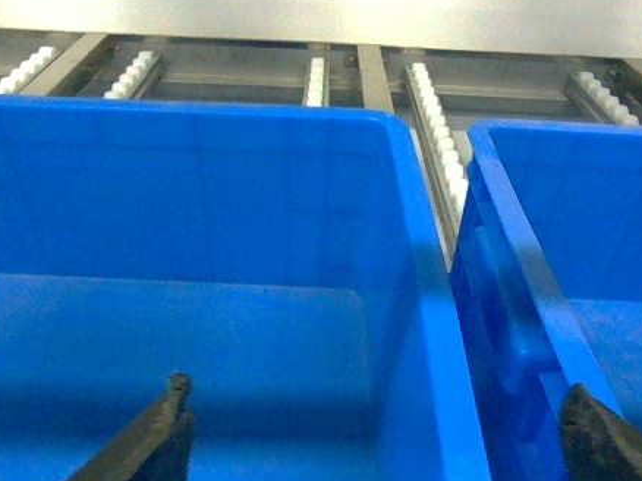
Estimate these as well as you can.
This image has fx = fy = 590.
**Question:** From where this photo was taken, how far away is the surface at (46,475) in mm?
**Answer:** Roughly 357 mm

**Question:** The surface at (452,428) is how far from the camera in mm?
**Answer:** Roughly 213 mm

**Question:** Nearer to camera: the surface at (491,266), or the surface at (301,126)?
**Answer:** The surface at (491,266)

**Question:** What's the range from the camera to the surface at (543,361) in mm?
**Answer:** Roughly 259 mm

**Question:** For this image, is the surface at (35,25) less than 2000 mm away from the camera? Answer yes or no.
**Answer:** Yes

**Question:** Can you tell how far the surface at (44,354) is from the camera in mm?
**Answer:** Roughly 433 mm

